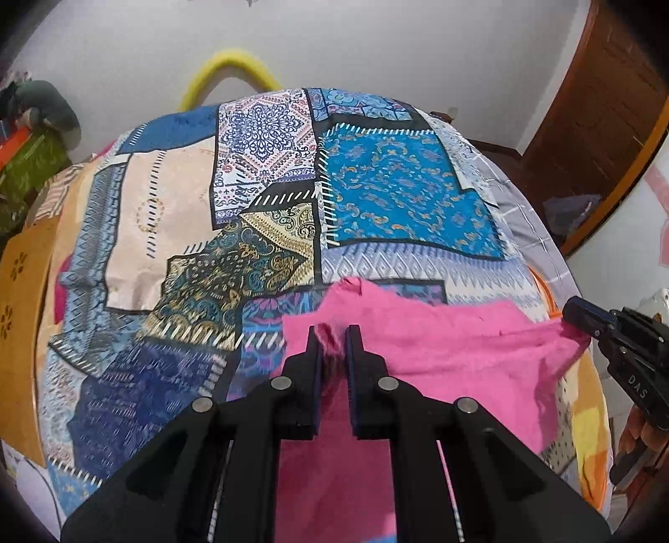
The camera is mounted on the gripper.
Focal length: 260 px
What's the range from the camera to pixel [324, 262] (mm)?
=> It's about 243 millimetres away.
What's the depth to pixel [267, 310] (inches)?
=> I'd estimate 8.8 inches.
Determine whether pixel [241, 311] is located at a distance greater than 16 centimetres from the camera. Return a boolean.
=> True
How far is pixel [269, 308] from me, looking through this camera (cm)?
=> 22.4 centimetres from the camera.
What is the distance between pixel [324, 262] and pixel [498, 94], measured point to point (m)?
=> Approximately 1.845 metres.
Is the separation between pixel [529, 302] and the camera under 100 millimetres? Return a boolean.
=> False
